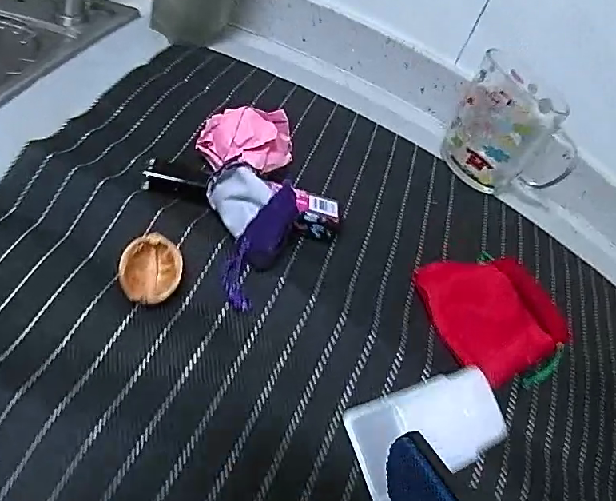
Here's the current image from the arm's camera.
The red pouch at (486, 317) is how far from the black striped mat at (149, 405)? approx 22.3cm
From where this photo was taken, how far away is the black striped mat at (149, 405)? Estimated at 21.4cm.
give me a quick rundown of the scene A dark mat with light stripes covers a counter beside a sink. Spread over it are a walnut shell half, a crumpled pink thing, a purple and grey drawstring bag lying over a dark box, a red pouch with green cord and a whitish translucent plastic item. A clear glass mug with colorful prints stands near the wall, and a dark blue gripper tip pokes in at the bottom.
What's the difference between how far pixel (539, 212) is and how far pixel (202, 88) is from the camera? Pixel (539, 212) is 7.6cm farther back.
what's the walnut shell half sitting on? the dark striped mat
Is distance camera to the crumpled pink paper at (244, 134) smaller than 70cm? yep
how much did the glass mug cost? Can't tell the mug's price from a photo.
